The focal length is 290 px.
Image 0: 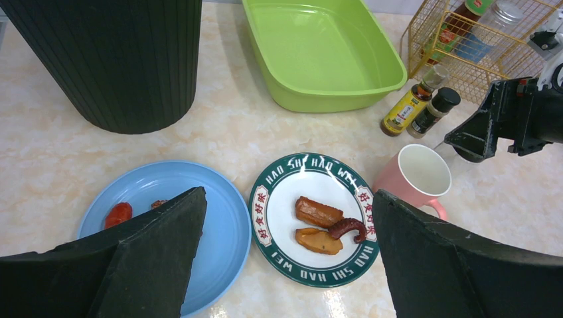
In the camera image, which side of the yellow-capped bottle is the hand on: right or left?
left
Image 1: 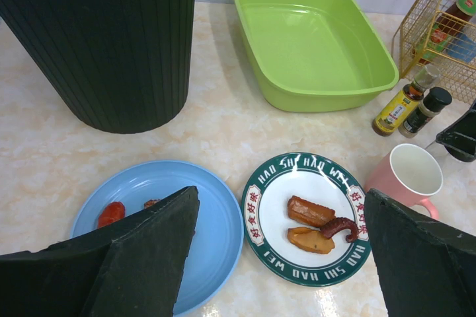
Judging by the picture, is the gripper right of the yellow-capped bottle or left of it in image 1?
left
